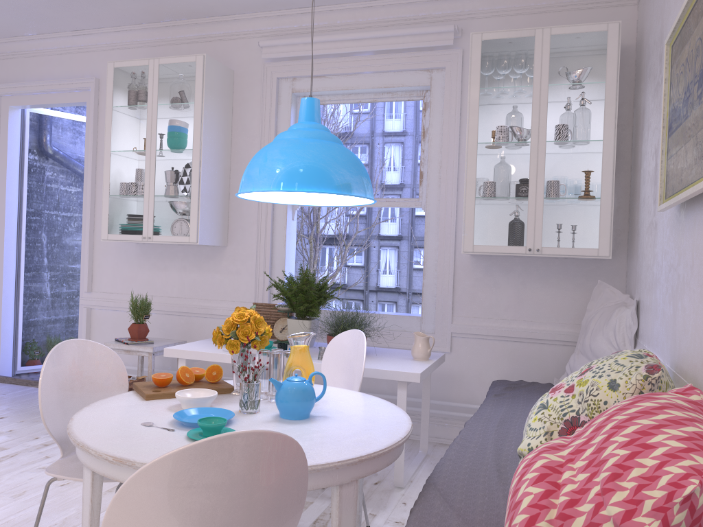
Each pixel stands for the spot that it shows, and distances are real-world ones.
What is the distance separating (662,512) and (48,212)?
5.72 metres

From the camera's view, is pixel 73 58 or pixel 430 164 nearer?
pixel 430 164

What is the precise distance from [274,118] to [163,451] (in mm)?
3176

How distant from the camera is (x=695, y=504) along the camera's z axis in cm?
111

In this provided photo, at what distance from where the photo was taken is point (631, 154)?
368cm

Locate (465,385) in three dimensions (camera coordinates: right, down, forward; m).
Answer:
(0.75, 0.80, 3.99)

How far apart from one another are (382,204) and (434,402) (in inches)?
55.2

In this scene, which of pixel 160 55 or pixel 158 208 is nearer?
pixel 158 208

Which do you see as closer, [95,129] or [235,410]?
[235,410]

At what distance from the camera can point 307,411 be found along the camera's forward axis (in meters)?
2.06

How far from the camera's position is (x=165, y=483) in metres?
1.10

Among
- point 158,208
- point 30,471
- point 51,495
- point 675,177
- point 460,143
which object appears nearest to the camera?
point 675,177

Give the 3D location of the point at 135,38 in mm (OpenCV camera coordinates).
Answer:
(-1704, -1774, 4805)

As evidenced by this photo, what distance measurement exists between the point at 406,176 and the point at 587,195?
4.26 ft

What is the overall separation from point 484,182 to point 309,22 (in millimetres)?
1811

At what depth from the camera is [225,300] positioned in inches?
179

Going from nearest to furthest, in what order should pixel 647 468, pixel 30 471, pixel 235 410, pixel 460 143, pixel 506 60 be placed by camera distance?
pixel 647 468 → pixel 235 410 → pixel 30 471 → pixel 506 60 → pixel 460 143

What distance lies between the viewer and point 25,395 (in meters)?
4.80

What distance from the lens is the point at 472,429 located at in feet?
8.40

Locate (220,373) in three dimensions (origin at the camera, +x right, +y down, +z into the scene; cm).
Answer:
(-53, 45, 247)

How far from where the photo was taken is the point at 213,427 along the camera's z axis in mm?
1788

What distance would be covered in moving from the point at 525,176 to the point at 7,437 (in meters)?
3.49

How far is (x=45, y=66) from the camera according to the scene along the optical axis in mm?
5100
